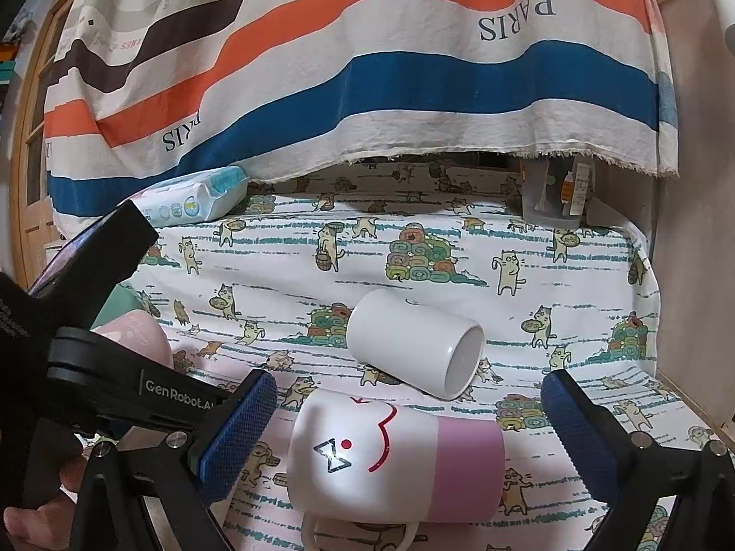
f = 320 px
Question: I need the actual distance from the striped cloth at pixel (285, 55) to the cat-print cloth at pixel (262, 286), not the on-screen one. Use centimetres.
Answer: 29.6

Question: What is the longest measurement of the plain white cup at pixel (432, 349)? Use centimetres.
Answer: 13.2

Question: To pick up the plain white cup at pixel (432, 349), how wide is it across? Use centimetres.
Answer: 7.4

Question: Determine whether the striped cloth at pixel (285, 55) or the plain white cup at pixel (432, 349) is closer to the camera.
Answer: plain white cup

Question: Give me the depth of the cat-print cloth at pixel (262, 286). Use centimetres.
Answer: 35.4

